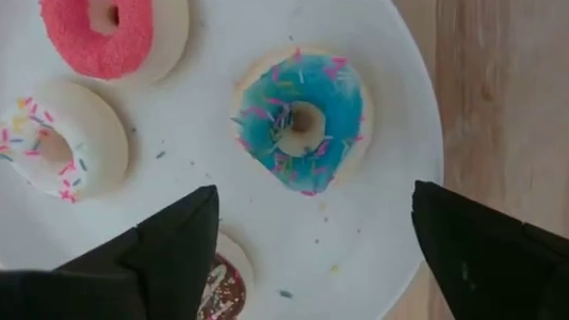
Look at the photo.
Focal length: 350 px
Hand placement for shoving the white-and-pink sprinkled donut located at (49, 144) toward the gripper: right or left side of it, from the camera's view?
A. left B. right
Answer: A.
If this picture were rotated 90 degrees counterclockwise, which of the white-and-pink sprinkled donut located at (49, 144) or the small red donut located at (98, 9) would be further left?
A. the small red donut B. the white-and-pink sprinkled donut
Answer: A.
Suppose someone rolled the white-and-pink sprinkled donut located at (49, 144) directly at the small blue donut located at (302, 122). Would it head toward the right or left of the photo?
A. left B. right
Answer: B.
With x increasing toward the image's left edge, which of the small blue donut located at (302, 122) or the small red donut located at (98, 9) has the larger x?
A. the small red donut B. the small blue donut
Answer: A.
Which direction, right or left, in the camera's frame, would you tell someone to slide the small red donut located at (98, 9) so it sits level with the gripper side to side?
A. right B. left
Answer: A.
